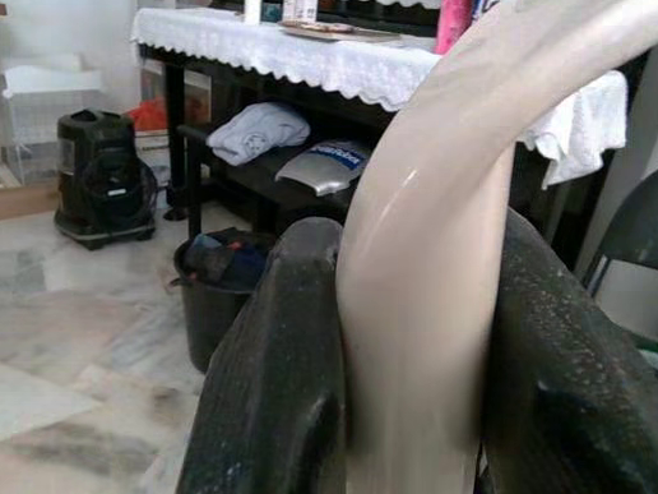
Please estimate how far the dustpan handle @ column 444, row 257 lies from point column 496, row 310. Use a full sentence.
Answer: The direct distance between the dustpan handle @ column 444, row 257 and point column 496, row 310 works out to 0.5 in.
Please estimate how far point column 259, row 32 lies from point column 430, row 87. Use a full sentence.
Answer: The direct distance between point column 259, row 32 and point column 430, row 87 works out to 48.4 in.
Please estimate how far point column 295, row 54 lies from point column 585, row 282. Use a full sentence.
Answer: The direct distance between point column 295, row 54 and point column 585, row 282 works out to 30.1 in.
Please estimate how far point column 209, row 304 lies from point column 497, row 350. Use a full sentence.
Answer: The direct distance between point column 209, row 304 and point column 497, row 350 works out to 40.4 in.
Point column 496, row 310 — depth? Use a full sentence.
Answer: The distance from the camera to point column 496, row 310 is 2.6 in.
nearer the camera? point column 259, row 32 or point column 430, row 87
Use a full sentence.
Answer: Of the two, point column 259, row 32 and point column 430, row 87, the one nearest the camera is point column 430, row 87.
